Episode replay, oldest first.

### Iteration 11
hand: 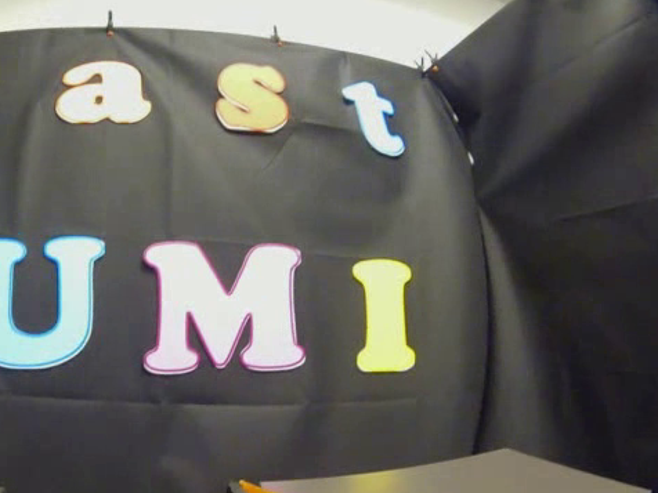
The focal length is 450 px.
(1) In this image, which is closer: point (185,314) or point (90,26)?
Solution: point (185,314)

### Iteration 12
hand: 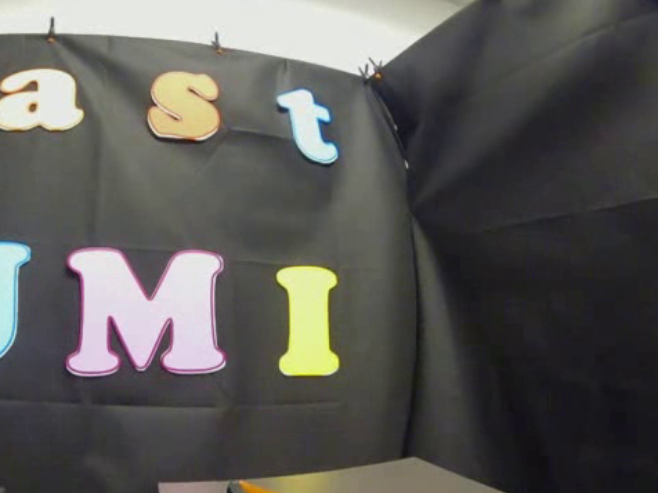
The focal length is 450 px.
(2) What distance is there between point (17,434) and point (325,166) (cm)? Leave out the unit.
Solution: 110.5
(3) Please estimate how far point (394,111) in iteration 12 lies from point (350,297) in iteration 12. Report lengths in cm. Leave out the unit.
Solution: 70.6

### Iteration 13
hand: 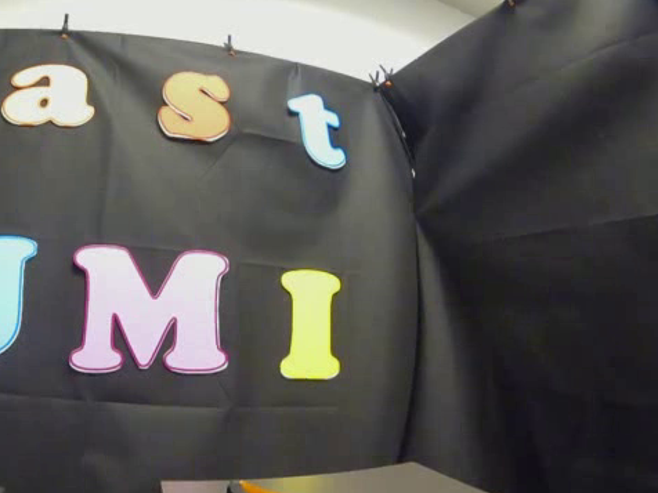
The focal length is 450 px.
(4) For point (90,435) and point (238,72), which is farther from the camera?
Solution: point (238,72)
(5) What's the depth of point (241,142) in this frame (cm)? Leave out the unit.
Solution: 118.3
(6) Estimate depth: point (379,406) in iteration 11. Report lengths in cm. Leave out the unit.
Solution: 101.1
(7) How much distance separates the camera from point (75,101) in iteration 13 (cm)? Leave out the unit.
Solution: 96.9
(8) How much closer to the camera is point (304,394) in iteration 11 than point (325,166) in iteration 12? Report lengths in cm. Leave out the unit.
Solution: 34.2
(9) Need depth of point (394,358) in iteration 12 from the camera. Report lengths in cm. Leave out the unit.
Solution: 114.5
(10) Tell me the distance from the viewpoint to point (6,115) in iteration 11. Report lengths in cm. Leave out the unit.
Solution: 85.2
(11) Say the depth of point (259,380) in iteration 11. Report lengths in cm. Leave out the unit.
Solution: 91.6
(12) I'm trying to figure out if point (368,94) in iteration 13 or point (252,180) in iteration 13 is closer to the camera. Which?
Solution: point (252,180) in iteration 13
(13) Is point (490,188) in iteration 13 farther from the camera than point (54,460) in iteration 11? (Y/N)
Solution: Y
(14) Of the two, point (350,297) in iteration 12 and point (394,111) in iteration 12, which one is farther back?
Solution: point (394,111) in iteration 12
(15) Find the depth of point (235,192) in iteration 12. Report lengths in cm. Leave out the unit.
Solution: 112.0
